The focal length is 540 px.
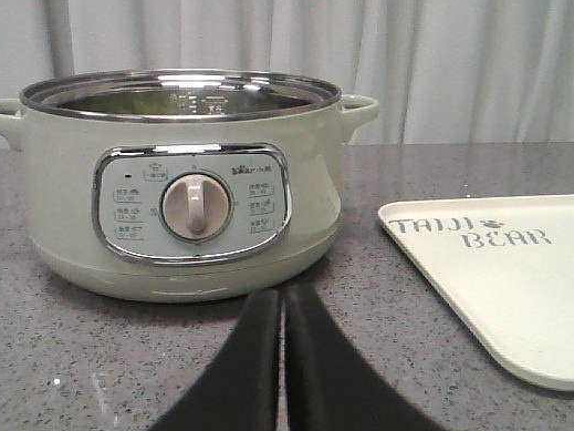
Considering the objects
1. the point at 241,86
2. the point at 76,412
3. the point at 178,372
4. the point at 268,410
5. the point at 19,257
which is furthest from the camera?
the point at 241,86

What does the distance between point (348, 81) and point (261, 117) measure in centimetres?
49.3

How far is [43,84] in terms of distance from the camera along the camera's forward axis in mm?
429

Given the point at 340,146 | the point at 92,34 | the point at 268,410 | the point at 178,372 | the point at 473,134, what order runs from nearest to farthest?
1. the point at 268,410
2. the point at 178,372
3. the point at 340,146
4. the point at 92,34
5. the point at 473,134

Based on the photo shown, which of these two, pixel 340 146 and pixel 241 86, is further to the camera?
pixel 241 86

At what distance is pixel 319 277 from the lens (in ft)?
1.39

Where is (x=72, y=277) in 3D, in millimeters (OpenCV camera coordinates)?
(-142, 41, 365)

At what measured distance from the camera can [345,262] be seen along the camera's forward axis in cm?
45.0

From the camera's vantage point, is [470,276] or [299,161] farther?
[470,276]

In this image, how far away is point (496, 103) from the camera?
83.7 centimetres

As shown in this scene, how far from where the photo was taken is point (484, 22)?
77.0cm

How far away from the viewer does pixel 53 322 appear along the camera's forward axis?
1.179 ft

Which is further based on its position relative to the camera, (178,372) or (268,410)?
(178,372)

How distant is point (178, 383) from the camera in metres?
0.31

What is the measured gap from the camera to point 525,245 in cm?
47.6

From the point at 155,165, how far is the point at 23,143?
0.11 metres

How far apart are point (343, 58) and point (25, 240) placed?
0.50 m

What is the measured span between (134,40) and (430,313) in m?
0.56

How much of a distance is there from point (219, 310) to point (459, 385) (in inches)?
6.18

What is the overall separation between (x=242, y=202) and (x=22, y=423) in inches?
6.33

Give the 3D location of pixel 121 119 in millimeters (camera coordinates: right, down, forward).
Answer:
(-96, -56, 313)

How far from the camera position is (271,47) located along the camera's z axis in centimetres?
75.2

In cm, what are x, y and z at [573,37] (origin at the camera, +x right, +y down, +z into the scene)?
(42.7, -26.6, 81.8)
